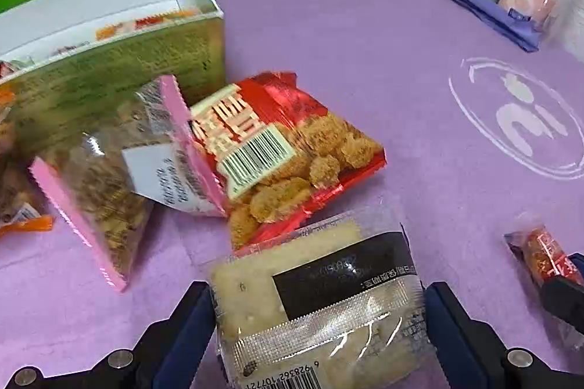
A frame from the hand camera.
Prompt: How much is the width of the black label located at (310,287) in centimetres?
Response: 1.5 cm

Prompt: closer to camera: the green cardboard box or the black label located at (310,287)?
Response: The black label

